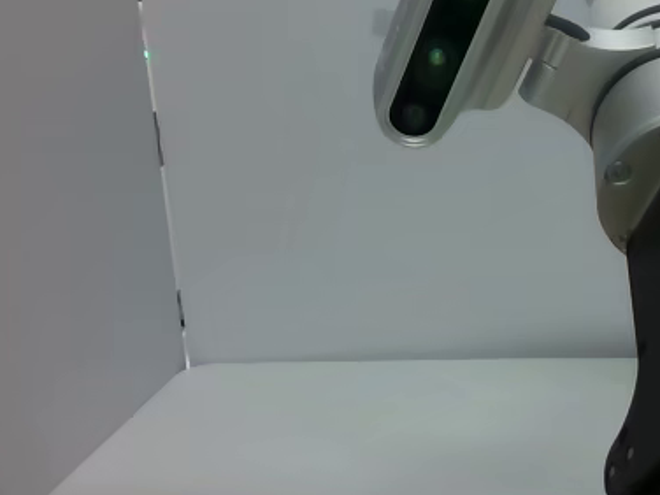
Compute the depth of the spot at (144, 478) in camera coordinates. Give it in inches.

The distance between the lens and the spot at (144, 478) is 26.2 in.

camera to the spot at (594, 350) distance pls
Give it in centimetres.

The z-distance from the camera to the spot at (594, 350) is 79.5 cm.

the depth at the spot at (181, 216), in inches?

The spot at (181, 216) lies at roughly 33.1 in from the camera.

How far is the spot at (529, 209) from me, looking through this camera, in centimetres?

Looking through the camera, the spot at (529, 209) is about 78.3 cm away.

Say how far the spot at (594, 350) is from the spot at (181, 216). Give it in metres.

Going straight from the spot at (594, 350) to the spot at (181, 216) covers 0.332 m.

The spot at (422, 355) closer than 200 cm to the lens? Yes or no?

yes

